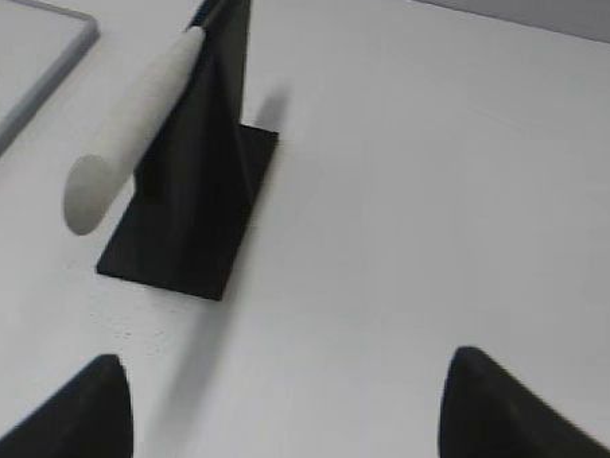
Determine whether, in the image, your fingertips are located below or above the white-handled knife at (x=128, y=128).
The fingertips appear below the white-handled knife at (x=128, y=128) in the image.
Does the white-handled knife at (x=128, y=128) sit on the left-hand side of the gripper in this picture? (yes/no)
Yes
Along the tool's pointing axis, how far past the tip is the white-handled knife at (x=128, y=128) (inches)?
Around 6.7 in forward.
